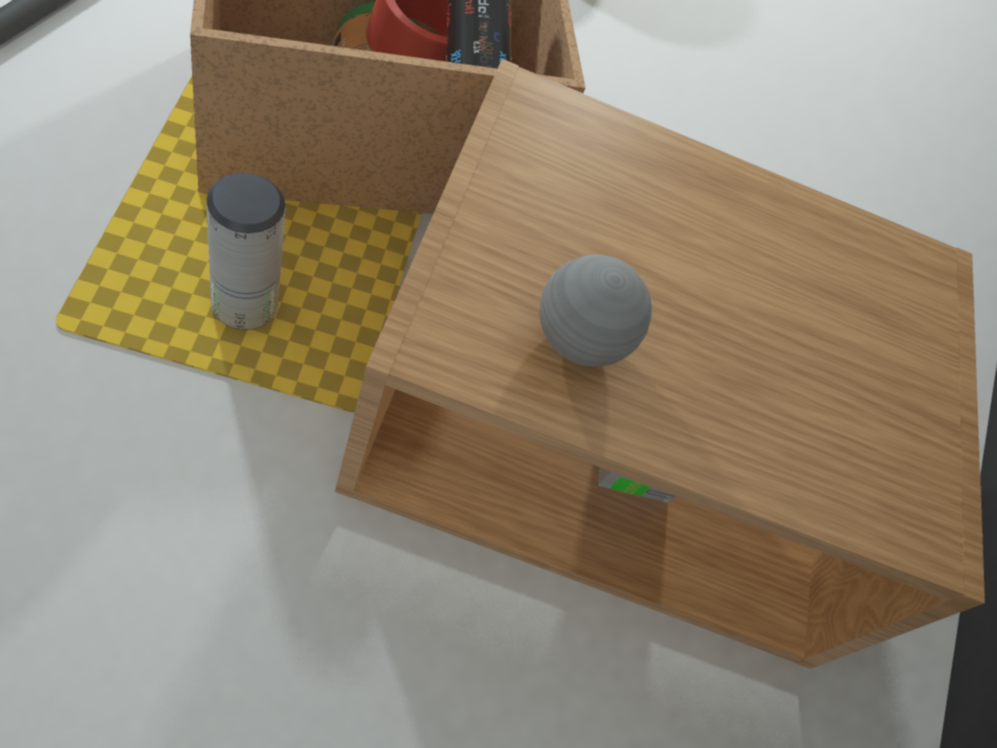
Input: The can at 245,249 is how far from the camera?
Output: 61.8 cm
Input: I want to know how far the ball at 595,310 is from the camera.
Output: 49.2 cm
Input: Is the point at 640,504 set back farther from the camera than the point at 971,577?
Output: yes
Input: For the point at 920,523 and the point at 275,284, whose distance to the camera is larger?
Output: the point at 275,284
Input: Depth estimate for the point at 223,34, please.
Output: 63.2 cm
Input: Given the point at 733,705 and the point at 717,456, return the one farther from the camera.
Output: the point at 733,705
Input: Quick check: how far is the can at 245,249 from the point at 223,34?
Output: 15.9 cm
